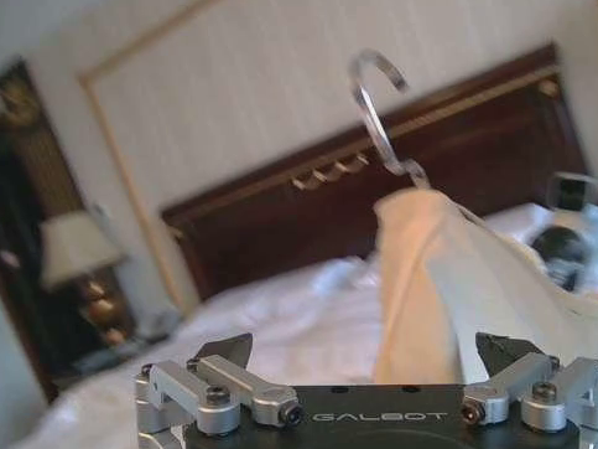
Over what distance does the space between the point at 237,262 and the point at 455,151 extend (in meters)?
1.19

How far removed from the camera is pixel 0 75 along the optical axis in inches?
117.64

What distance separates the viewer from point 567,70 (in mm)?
1683

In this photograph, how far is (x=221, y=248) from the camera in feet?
8.20

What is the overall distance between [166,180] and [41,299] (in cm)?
175.0

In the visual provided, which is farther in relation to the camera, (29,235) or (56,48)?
(29,235)

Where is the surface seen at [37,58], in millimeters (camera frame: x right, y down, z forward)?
(-1447, -920, 2837)

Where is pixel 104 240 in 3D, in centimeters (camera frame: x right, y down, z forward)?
(-104.1, 8.5, 271.5)

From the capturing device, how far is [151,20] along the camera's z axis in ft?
8.00

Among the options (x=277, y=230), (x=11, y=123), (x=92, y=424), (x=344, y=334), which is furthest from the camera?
(x=11, y=123)

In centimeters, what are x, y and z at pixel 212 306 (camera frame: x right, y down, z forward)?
(-39.1, 37.6, 226.0)

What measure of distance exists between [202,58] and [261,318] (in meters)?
1.26

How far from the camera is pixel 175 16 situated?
7.776 ft

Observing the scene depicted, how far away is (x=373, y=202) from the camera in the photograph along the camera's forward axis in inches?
82.74

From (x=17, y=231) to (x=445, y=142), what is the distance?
318.2 centimetres

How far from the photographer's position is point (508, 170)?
1.81 metres

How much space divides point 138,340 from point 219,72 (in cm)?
138.9

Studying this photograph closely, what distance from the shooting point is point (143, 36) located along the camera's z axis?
2481 mm

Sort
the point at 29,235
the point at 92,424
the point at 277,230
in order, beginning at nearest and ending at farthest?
1. the point at 92,424
2. the point at 277,230
3. the point at 29,235

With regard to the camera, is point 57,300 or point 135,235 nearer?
point 135,235

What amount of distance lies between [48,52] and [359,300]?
2383 mm

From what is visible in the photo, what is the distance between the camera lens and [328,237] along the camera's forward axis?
2.22 meters
